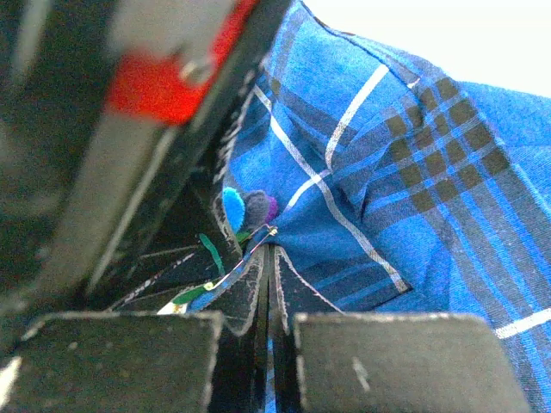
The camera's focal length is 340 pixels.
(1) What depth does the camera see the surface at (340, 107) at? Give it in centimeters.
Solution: 12 cm
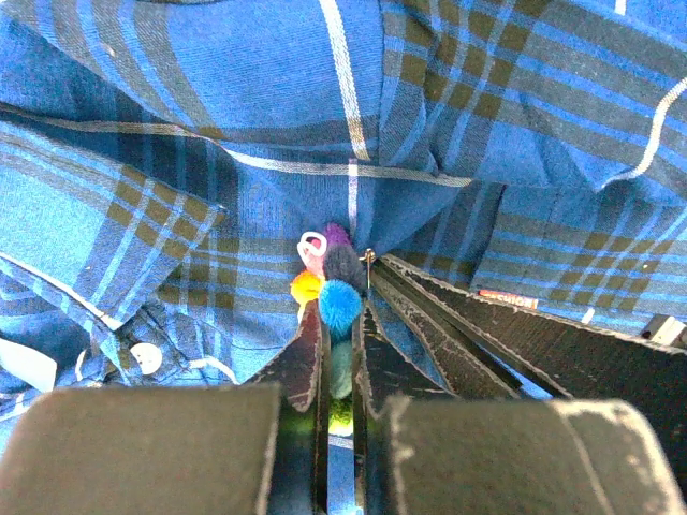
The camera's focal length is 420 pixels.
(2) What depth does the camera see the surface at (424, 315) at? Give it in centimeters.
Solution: 13 cm
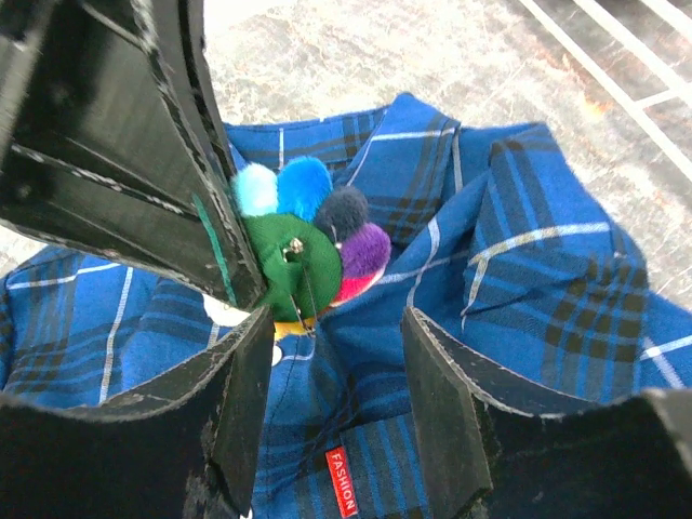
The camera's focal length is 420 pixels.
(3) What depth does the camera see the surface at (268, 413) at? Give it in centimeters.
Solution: 17 cm
